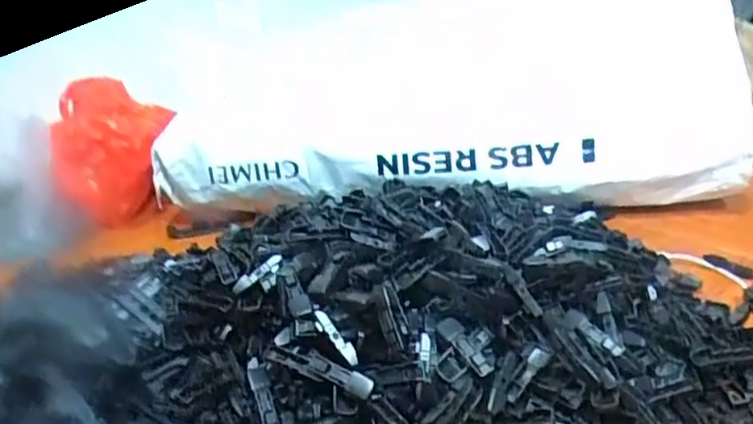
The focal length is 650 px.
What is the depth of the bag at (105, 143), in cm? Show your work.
Endpoints: (122, 83), (86, 212)
Physical size ≈ 19.0 cm
Apparent size = √((122 − 86)² + (212 − 83)²) = 134 px
Distance from the camera = focal length × physical size ÷ apparent size = 650 × 19.0 ÷ 134 = 92.2 cm
